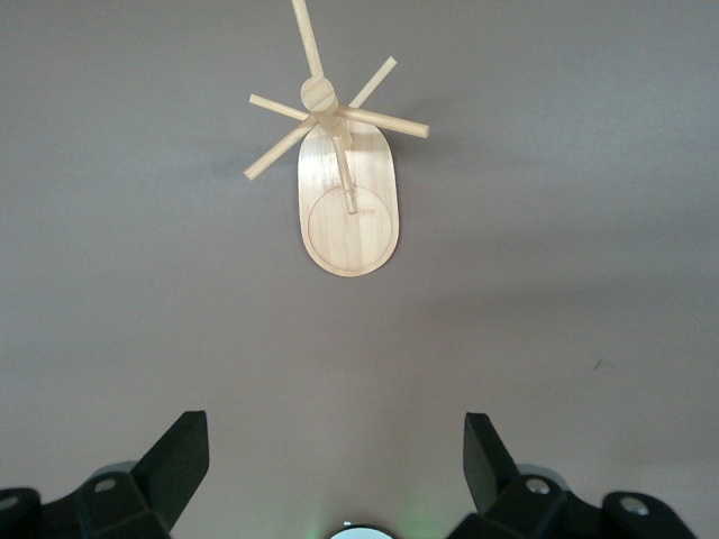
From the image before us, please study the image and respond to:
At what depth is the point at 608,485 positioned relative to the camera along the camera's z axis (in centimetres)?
68.8

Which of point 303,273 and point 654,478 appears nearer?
point 303,273

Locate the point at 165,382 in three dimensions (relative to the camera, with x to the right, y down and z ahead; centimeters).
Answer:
(-30.5, 16.7, 67.0)

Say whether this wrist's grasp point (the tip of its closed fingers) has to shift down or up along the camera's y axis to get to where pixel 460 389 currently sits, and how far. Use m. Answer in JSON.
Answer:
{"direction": "down", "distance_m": 0.113}

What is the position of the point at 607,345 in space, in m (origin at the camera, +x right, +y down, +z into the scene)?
(0.365, 0.106, 0.647)

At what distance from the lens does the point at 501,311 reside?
641mm

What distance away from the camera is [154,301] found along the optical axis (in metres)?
0.647

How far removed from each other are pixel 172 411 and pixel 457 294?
47.7 cm

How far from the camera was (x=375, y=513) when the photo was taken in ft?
2.317

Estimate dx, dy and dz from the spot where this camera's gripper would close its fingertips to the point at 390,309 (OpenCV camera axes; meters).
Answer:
(0.051, -0.011, 0.479)

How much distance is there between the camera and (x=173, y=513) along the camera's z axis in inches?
4.80

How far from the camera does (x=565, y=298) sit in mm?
636

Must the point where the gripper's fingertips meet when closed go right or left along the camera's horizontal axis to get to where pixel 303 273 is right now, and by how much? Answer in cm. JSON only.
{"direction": "left", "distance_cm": 7.6}

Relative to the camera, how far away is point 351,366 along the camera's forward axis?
2.168 ft

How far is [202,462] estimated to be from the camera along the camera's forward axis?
149 millimetres

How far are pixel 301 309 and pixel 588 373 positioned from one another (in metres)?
0.443

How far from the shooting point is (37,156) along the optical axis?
611 mm

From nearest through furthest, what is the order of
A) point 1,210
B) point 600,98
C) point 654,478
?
point 600,98
point 1,210
point 654,478

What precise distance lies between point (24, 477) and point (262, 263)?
53.7 centimetres

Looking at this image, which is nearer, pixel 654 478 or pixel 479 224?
pixel 479 224

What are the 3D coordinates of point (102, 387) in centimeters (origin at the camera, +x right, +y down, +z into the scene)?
(-40.6, 17.7, 67.3)

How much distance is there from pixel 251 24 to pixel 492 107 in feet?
1.127

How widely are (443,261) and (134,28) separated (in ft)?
1.730

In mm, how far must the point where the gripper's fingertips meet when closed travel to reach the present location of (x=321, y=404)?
530

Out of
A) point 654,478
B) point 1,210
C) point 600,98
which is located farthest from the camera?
point 654,478

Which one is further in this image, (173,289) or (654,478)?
(654,478)

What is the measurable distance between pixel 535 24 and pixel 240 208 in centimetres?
47.0
